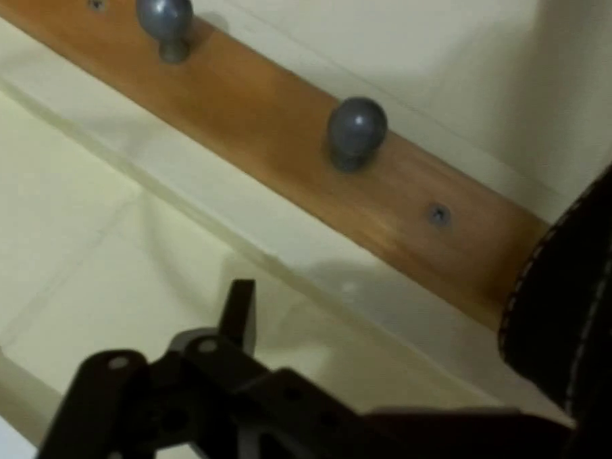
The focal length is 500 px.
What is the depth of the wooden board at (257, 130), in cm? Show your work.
True size: about 4.3 cm
Edges: (235, 165), (293, 74)
Size in pixels = sqrt((293 - 235)^2 + (165 - 74)^2) = 108 px
Depth = focal length * true size / size in pixels = 500 * 4.3 / 108 = 19.9 cm
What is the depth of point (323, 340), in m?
0.199
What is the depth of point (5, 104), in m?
0.227
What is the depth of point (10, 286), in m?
0.200
